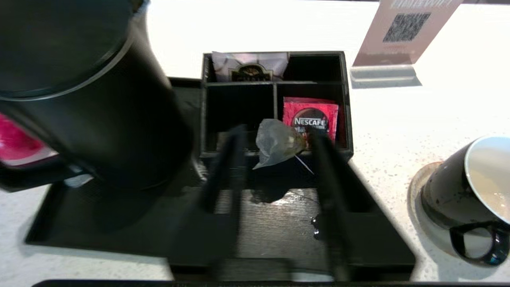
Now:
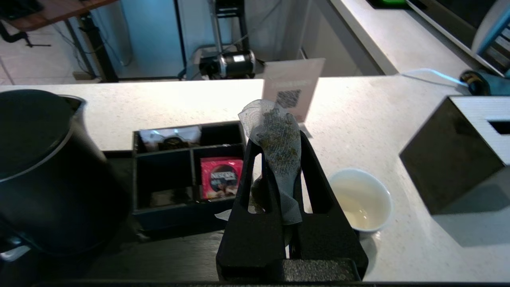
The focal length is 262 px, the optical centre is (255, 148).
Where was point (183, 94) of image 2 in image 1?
[259, 16]
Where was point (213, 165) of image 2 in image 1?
[299, 107]
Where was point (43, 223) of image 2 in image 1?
[102, 155]
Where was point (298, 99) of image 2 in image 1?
[421, 28]
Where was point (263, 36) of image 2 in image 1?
out of view
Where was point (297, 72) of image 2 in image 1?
out of view
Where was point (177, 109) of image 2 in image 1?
[251, 33]
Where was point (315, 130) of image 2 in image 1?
[429, 75]
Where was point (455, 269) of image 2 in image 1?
out of view
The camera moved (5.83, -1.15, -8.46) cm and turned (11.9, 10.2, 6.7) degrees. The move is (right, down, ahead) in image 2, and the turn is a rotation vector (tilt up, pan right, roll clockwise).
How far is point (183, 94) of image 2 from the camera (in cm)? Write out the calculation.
Match in image 1: (259, 16)
Lens distortion: small
Without the rotation = (259, 16) rotated by (-11.9, -10.2, -6.7) degrees = (202, 80)
Disparity in x = 202 - 183 = 19 px
Pixels from centre = 202 - 255 = -53 px
Depth = (focal length * move right - pixels from centre * move ahead) / disparity = (262 * 5.83 - (-53) * (-8.46)) / 19 = (1527.46 - 448.38) / 19 = 1079.08 / 19 = 56.8 cm
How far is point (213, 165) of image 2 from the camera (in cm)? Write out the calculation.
Match in image 1: (299, 107)
Lens distortion: small
Without the rotation = (299, 107) rotated by (-11.9, -10.2, -6.7) degrees = (250, 160)
Disparity in x = 250 - 213 = 37 px
Pixels from centre = 250 - 255 = -5 px
Depth = (focal length * move right - pixels from centre * move ahead) / disparity = (262 * 5.83 - (-5) * (-8.46)) / 37 = (1527.46 - 42.3) / 37 = 1485.16 / 37 = 40.1 cm
